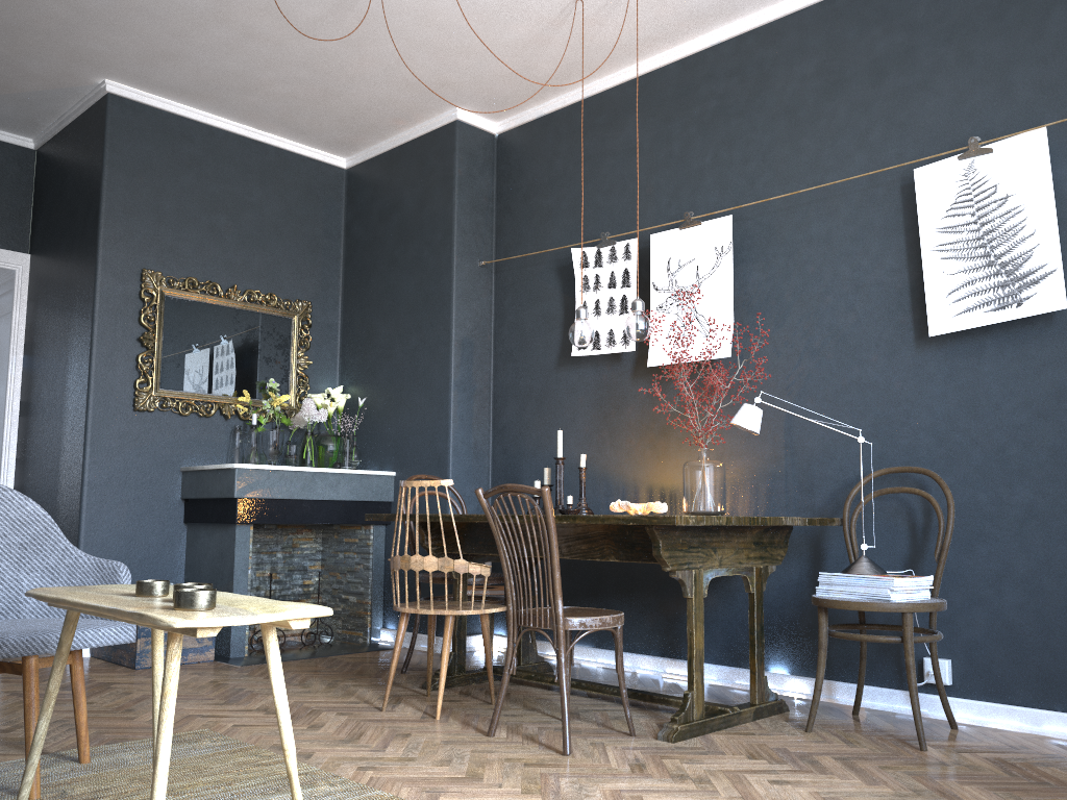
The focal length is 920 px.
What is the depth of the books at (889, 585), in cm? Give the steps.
Edges: (818, 584), (932, 585)
Real size ≈ 39.5 cm
Apparent size = √((932 - 818)² + (585 - 584)²) = 114 px
Distance from the camera = focal length × real size / apparent size = 920 × 39.5 / 114 = 318.8 cm
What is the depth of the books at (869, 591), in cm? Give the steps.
Edges: (815, 590), (930, 592)
Real size ≈ 40.0 cm
Apparent size = √((930 - 815)² + (592 - 590)²) = 115 px
Distance from the camera = focal length × real size / apparent size = 920 × 40.0 / 115 = 320.0 cm
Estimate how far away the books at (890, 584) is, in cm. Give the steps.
Edges: (819, 584), (932, 582)
Real size ≈ 39.5 cm
Apparent size = √((932 - 819)² + (584 - 582)²) = 113 px
Distance from the camera = focal length × real size / apparent size = 920 × 39.5 / 113 = 321.6 cm
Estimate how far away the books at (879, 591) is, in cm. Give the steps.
Edges: (816, 589), (929, 591)
Real size ≈ 39.8 cm
Apparent size = √((929 - 816)² + (591 - 589)²) = 113 px
Distance from the camera = focal length × real size / apparent size = 920 × 39.8 / 113 = 324.0 cm
